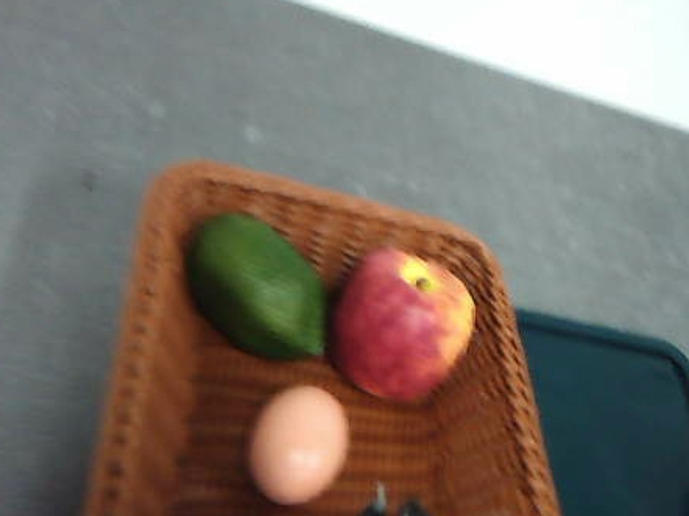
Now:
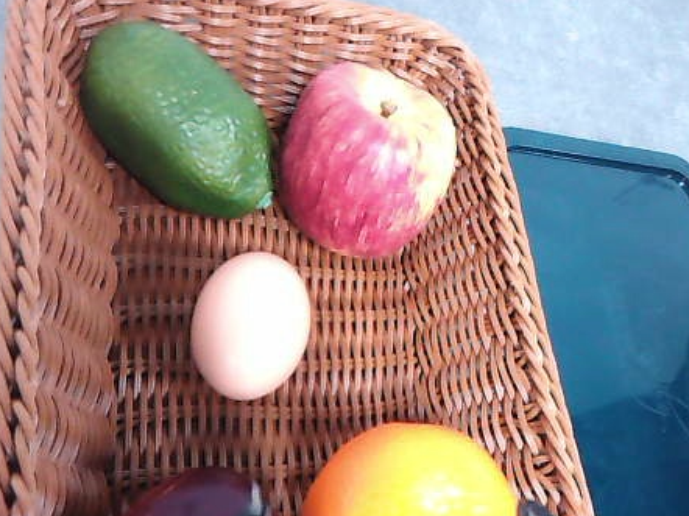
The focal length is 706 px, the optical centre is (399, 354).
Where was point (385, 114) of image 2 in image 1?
[419, 286]
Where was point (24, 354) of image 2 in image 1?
[127, 443]
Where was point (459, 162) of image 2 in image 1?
[475, 329]
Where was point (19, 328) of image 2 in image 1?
[126, 423]
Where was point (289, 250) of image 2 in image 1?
[332, 389]
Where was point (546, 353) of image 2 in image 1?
[547, 482]
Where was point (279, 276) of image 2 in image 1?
[324, 405]
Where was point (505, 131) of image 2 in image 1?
[516, 310]
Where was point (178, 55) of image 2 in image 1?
[263, 237]
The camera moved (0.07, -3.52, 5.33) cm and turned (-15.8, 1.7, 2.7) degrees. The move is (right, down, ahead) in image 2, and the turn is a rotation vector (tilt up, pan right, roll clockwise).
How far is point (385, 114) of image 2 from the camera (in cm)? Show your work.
Same point in image 1: (419, 286)
Lens distortion: small
Corrected for the turn = (419, 286) rotated by (15.8, -1.7, -2.7) degrees = (390, 78)
Disparity in y = 78 - 114 = -36 px
Pixels from centre = 78 - 354 = -276 px
Depth = (focal length · move down - pixels from centre · move ahead) / disparity = (706 · (-3.52) - (-276) · 5.33) / (-36) = (-2485.12 - (-1471.08)) / (-36) = -1014.04 / (-36) = 28.2 cm
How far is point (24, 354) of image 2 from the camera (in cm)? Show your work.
Same point in image 1: (127, 443)
Lens distortion: small
Corrected for the turn = (127, 443) rotated by (15.8, -1.7, -2.7) degrees = (102, 260)
Disparity in y = 260 - 354 = -94 px
Pixels from centre = 260 - 354 = -94 px
Depth = (focal length · move down - pixels from centre · move ahead) / disparity = (706 · (-3.52) - (-94) · 5.33) / (-94) = (-2485.12 - (-501.02)) / (-94) = -1984.1 / (-94) = 21.1 cm
